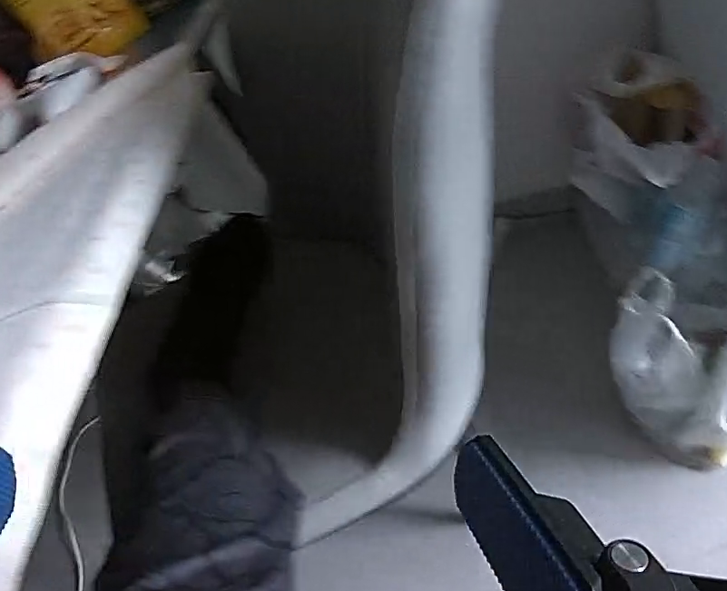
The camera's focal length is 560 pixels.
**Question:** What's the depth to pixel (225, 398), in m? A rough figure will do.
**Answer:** Somewhere near 0.56 metres.

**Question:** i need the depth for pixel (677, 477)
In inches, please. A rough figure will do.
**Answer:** Roughly 30 inches from the viewpoint.

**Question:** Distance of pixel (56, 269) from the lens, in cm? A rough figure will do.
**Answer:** Pixel (56, 269) sits about 30 centimetres away.

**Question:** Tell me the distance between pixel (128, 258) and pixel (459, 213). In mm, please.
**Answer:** The distance is about 203 millimetres.

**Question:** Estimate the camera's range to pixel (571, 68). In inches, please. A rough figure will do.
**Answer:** Its depth is about 38 inches.

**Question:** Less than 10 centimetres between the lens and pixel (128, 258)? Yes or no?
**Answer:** no

